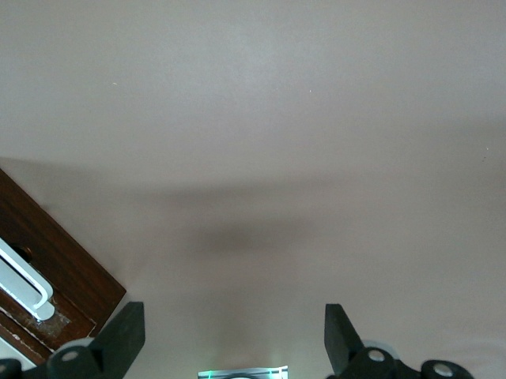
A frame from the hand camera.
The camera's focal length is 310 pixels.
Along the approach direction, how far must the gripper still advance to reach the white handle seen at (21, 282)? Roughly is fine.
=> 10 inches
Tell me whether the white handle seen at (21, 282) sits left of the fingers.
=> Yes
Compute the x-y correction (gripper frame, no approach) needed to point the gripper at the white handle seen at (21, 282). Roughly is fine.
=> 12 inches to the left; 5 inches down
